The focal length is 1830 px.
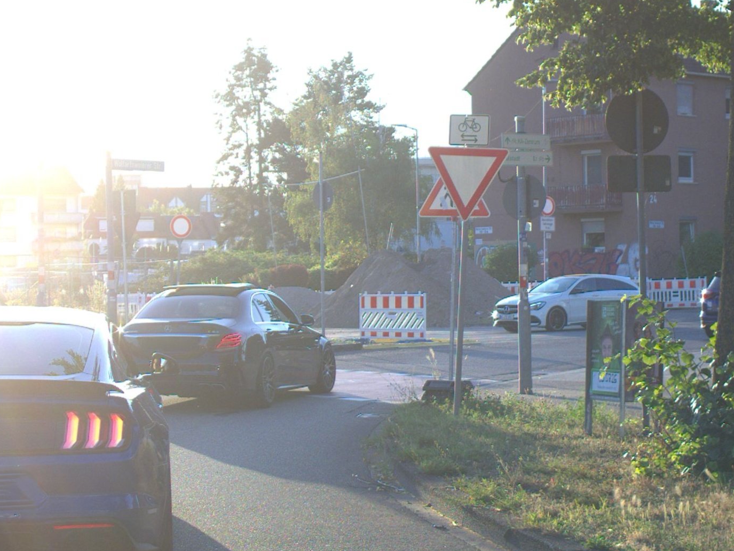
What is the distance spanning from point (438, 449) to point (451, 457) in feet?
3.02

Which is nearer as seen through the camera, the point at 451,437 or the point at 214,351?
the point at 451,437

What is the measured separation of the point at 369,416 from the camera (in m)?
20.4

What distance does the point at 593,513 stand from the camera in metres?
11.1

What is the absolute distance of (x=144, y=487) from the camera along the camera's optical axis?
26.9 feet

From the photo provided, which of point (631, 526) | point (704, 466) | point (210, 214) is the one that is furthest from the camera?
point (210, 214)

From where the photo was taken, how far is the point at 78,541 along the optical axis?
8.06 metres

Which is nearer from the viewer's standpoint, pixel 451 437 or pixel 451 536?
pixel 451 536

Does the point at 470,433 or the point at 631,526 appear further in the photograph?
the point at 470,433

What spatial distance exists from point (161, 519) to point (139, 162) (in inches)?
893

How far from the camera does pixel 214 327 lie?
20.4m

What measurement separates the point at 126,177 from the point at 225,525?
19.5 metres

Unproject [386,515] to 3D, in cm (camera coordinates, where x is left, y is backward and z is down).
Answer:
(-12, -1202, 157)

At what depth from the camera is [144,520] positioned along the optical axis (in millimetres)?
8199

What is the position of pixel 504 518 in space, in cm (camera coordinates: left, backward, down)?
(-83, -1098, 144)

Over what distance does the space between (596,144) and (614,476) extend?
6312 cm

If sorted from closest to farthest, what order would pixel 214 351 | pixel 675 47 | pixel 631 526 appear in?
pixel 631 526
pixel 675 47
pixel 214 351

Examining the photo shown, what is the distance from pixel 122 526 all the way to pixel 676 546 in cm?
300

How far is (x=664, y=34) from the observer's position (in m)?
15.6

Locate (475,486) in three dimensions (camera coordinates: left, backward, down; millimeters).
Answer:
(-740, -12496, 1427)

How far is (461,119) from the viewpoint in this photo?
17918 mm

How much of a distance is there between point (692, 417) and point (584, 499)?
1.91 metres

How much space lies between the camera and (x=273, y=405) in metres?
20.9
